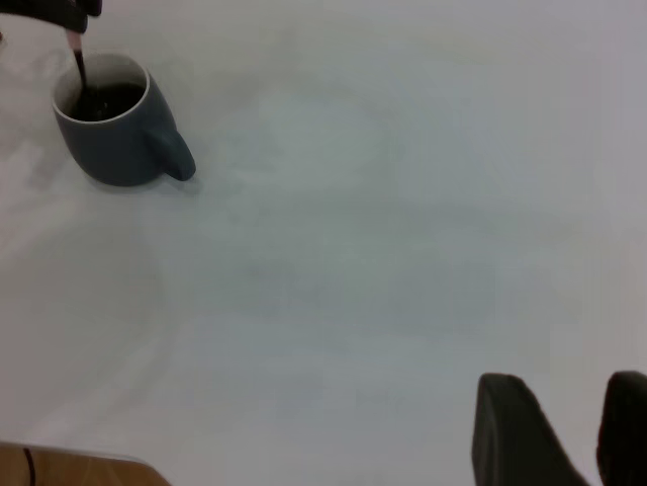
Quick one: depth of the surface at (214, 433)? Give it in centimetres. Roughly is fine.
Roughly 47 centimetres from the viewpoint.
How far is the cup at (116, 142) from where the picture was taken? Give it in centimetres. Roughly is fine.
Roughly 52 centimetres from the viewpoint.
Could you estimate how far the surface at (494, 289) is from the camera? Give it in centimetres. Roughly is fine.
Its depth is about 52 centimetres.
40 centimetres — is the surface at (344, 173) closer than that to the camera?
no
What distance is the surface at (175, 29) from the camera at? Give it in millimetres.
663 millimetres or so.
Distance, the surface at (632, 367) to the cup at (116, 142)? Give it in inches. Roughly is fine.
Approximately 18 inches.
